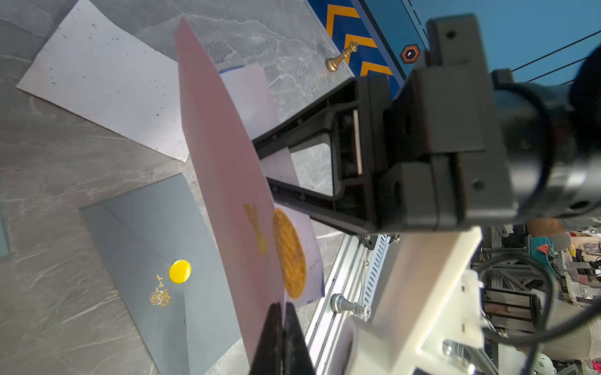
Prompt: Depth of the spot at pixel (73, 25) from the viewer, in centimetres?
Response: 24.1 cm

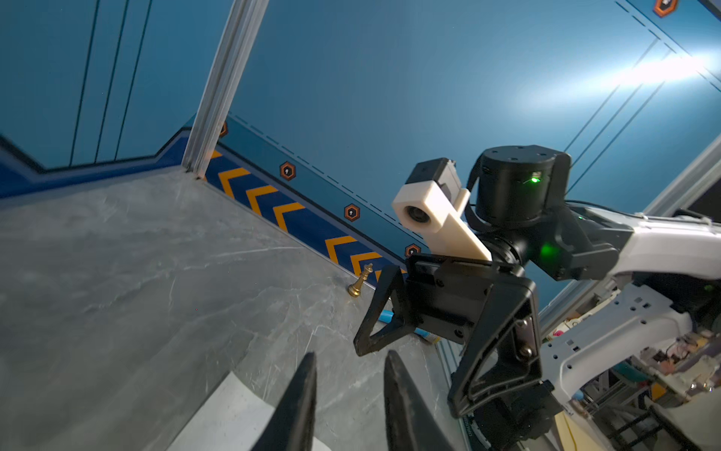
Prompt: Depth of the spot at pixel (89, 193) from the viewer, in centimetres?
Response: 39.2 cm

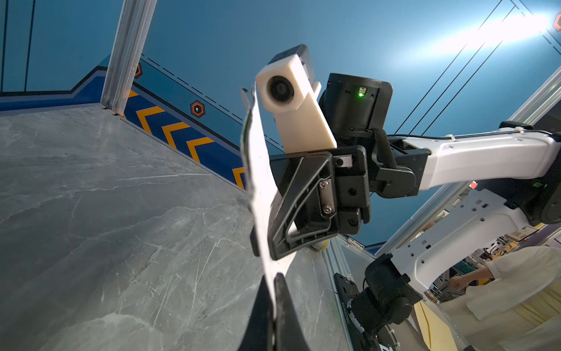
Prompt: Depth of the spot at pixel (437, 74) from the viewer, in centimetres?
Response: 52.3 cm

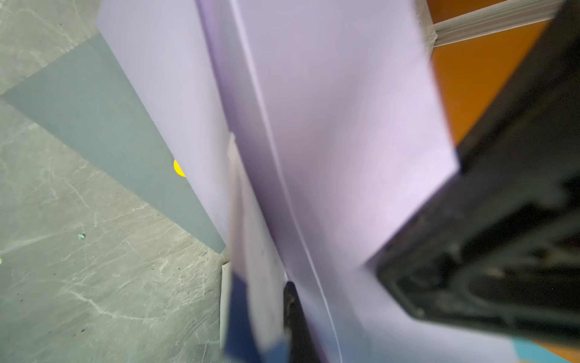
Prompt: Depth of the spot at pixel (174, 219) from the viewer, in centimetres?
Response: 22.4 cm

